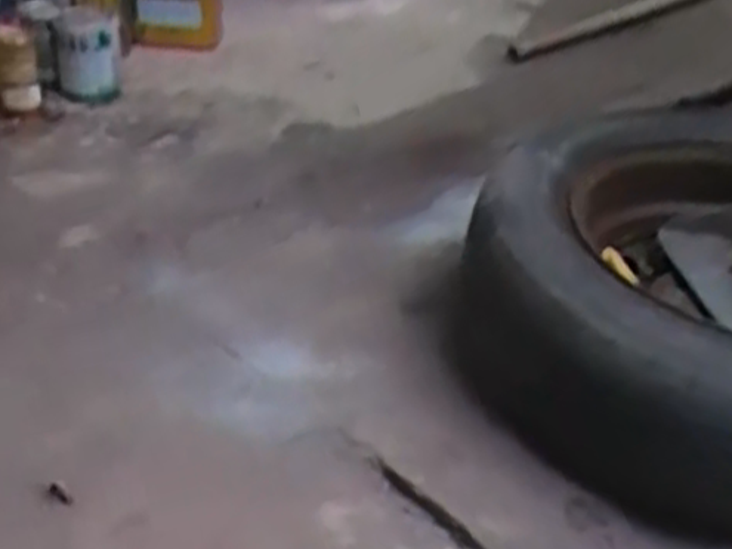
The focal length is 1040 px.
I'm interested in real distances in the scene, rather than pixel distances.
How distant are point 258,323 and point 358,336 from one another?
12.1 cm

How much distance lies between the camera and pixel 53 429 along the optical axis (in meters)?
1.053

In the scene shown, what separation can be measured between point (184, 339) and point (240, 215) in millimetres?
231

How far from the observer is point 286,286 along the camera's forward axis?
4.164 feet

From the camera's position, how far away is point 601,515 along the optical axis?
1.021 m

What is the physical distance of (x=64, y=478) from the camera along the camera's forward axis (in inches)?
38.63

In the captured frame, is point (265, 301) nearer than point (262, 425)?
No

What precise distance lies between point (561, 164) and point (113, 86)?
827mm

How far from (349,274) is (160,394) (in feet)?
1.010

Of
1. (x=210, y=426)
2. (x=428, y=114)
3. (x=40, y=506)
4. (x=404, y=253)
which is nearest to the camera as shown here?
(x=40, y=506)

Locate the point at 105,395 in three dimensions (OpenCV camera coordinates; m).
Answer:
(-0.281, 0.131, 1.105)

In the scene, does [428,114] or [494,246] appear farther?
[428,114]

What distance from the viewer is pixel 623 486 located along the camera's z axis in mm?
1017

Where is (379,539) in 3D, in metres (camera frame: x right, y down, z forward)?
(0.012, 0.245, 0.961)

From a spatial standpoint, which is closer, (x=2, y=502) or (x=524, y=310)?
(x=2, y=502)

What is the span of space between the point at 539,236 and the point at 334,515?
14.09 inches

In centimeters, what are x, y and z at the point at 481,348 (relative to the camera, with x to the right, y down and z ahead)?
(12.1, 7.9, 112.5)

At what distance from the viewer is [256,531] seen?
3.045 feet

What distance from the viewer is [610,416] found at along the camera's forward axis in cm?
98.6

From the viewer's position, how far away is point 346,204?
152.0cm

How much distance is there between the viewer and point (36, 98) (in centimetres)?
166.2

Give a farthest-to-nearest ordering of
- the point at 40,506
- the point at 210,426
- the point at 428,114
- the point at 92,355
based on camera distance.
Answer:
the point at 428,114, the point at 92,355, the point at 210,426, the point at 40,506

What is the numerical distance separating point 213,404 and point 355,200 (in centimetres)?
52.9
